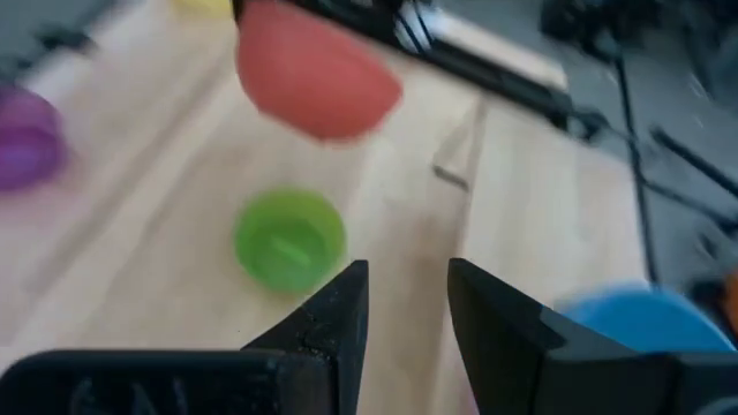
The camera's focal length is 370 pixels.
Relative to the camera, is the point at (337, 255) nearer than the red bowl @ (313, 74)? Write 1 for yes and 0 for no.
0
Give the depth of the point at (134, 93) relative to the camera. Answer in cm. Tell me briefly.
48.4 cm.
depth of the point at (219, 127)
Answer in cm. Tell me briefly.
49.3 cm or so.
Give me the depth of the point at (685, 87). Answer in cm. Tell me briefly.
Roughly 277.6 cm.
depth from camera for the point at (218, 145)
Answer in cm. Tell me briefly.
Roughly 47.9 cm.
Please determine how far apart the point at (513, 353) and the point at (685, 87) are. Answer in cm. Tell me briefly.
371.0 cm
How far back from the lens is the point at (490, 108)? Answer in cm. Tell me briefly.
Looks like 43.0 cm.
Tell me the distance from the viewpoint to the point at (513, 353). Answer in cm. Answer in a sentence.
I'd estimate 6.7 cm.
